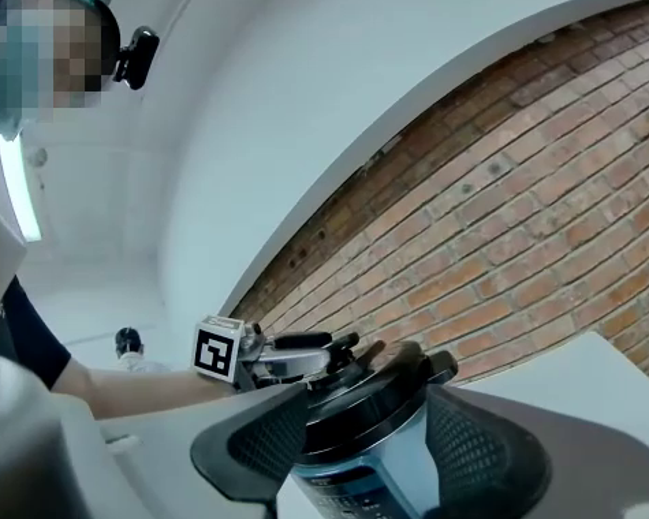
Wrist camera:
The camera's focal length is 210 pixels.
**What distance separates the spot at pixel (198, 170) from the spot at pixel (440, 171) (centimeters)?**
Approx. 137.1 centimeters

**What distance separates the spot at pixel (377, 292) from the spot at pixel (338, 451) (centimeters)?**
Approx. 47.6 centimeters

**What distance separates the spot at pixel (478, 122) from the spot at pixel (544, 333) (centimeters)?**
Approx. 55.1 centimeters

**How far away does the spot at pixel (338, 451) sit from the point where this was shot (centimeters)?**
Approx. 15.0 centimeters

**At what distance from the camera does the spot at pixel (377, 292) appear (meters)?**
Approx. 0.593 meters

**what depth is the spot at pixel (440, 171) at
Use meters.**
Approx. 0.467 meters

